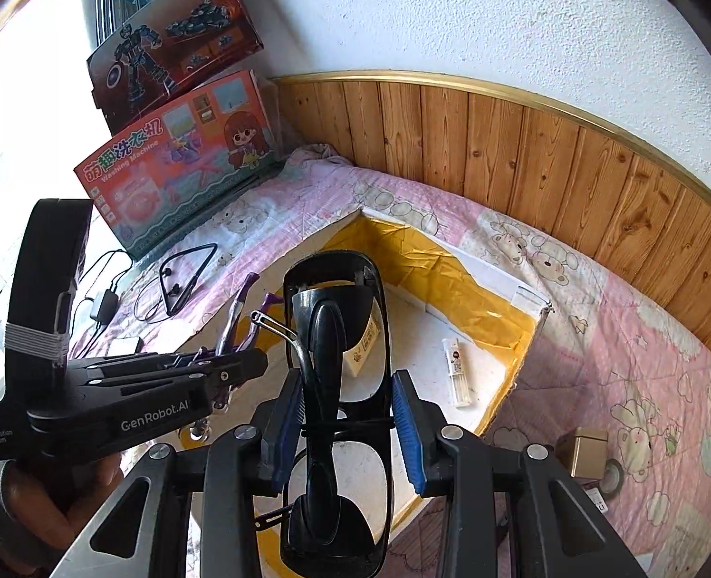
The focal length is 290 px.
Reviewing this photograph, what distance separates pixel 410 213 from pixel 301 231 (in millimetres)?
177

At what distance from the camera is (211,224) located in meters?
0.489

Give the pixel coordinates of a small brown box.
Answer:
[586,450]

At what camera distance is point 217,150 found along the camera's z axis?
1.602 feet

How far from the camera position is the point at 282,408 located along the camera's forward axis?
0.088m

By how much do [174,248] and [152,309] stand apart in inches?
5.36

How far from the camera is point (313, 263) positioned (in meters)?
0.132

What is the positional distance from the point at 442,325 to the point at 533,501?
286 millimetres

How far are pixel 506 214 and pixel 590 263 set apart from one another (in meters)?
0.169

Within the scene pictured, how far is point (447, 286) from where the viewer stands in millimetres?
287

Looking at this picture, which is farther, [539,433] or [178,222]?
[178,222]

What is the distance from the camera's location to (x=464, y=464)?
6.2 centimetres

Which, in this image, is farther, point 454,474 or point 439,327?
point 439,327

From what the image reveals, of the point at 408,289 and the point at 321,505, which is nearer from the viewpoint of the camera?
the point at 321,505

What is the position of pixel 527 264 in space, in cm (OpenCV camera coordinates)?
(24.6, -3.6, 36.5)

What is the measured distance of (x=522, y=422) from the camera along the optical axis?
23.3cm

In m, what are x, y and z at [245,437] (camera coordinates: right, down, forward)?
(-0.032, 0.043, 0.072)

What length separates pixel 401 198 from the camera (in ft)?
1.569
